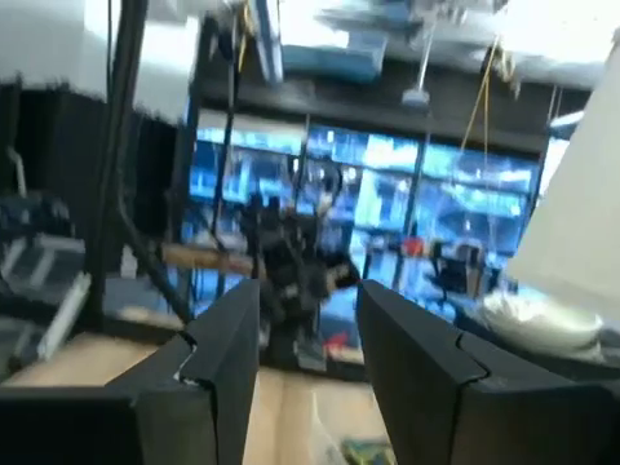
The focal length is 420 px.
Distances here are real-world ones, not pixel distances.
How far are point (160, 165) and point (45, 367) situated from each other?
2.704 meters

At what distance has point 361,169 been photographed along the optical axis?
487.0 cm

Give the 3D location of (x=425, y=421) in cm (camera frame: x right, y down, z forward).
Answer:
(2.0, 3.3, 7.4)

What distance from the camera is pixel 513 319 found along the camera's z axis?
1.296 meters

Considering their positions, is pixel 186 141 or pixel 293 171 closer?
pixel 186 141

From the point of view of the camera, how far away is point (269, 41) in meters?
4.079

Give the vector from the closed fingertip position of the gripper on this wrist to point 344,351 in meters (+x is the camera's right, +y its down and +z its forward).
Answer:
(0.067, 0.230, 0.771)

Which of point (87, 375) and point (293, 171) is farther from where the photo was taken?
point (293, 171)

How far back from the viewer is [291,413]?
60.8cm

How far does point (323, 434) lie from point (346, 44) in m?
4.425

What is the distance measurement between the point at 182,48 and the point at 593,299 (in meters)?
4.403

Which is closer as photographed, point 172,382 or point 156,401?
point 156,401

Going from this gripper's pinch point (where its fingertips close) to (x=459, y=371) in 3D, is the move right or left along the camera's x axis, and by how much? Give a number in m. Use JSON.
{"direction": "right", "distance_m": 0.020}

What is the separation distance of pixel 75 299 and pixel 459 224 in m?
4.740

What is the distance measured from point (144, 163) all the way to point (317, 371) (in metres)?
2.675

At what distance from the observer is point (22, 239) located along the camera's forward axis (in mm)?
816

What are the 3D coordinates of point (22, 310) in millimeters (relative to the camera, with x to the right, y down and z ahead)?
(-546, 149, 755)

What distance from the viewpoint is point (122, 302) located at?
881 mm

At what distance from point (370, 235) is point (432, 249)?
693mm

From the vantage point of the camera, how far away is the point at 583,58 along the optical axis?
4398 mm

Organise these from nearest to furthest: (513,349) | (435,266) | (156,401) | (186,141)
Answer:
(156,401)
(513,349)
(186,141)
(435,266)

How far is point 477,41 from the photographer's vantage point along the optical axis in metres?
4.305

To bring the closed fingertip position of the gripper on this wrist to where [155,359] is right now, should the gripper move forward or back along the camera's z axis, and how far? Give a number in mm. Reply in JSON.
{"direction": "back", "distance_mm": 48}

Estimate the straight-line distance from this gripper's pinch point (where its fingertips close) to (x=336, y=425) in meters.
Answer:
0.557

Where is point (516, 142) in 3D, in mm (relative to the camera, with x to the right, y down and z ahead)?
(2313, -1015, 4888)

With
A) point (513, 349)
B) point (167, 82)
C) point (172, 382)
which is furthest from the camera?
point (167, 82)

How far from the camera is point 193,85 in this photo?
394.8cm
